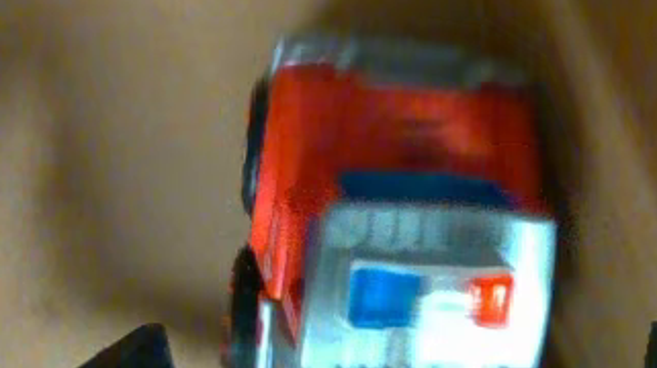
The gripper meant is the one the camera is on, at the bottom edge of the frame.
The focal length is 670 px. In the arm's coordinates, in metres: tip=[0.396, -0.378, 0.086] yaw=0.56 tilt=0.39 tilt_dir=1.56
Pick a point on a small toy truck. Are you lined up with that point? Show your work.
Small toy truck: pixel (389, 297)
Spot straight below the gripper: (395, 324)
Offset right in the picture ≈ -0.001 m
Offset up in the picture ≈ 0.004 m
Picture right, in the arm's axes = (cos(yaw), sin(yaw)) = (cos(0.56), sin(0.56)) = (0.847, 0.531)
Picture up, in the arm's axes = (-sin(yaw), cos(yaw)) = (-0.531, 0.847)
Move = offset right × picture right + offset up × picture up = -0.001 × (0.847, 0.531) + 0.004 × (-0.531, 0.847) = (-0.003, 0.003) m
Goal = tip + move = (0.396, -0.378) + (-0.003, 0.003) = (0.393, -0.375) m
Length of the move = √((-0.003)² + 0.003²) = 0.004 m
Lined up (within 0.02 m)? 0.004 < 0.02, so yes
